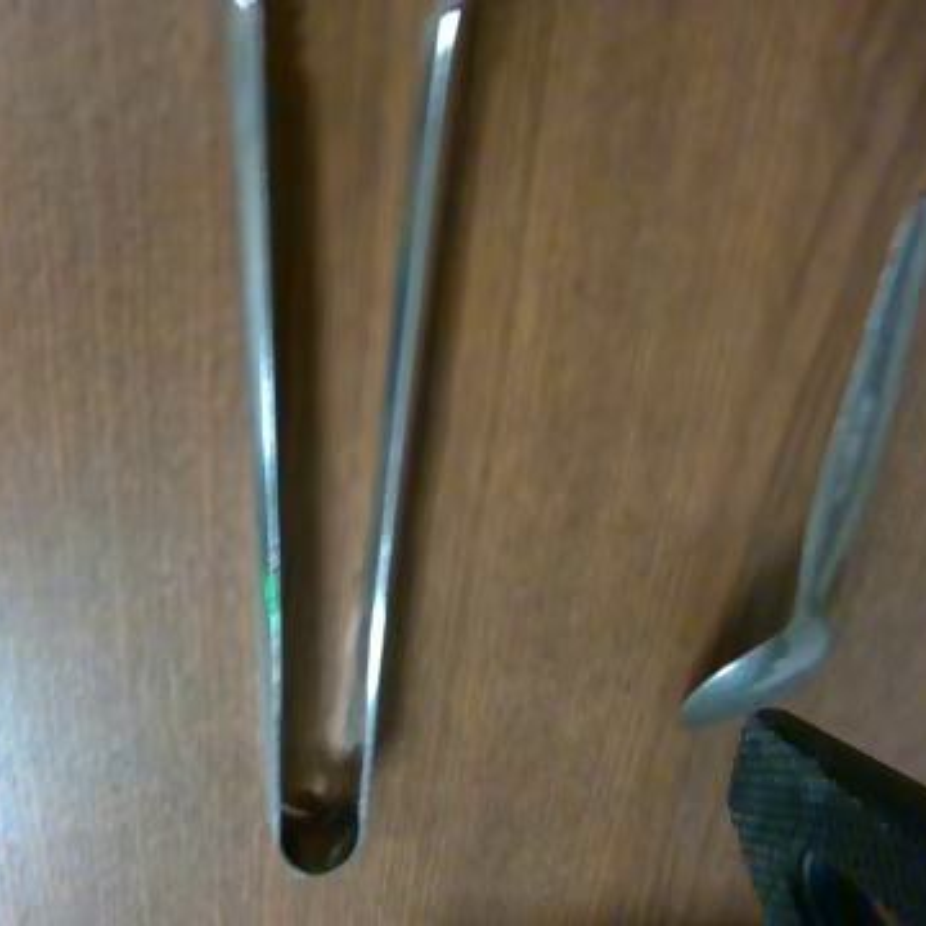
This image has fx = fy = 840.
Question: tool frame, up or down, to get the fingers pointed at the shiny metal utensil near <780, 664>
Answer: Down.

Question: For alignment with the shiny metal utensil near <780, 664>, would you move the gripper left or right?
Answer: Right.

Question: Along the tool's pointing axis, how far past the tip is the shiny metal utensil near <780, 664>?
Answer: 80 millimetres.

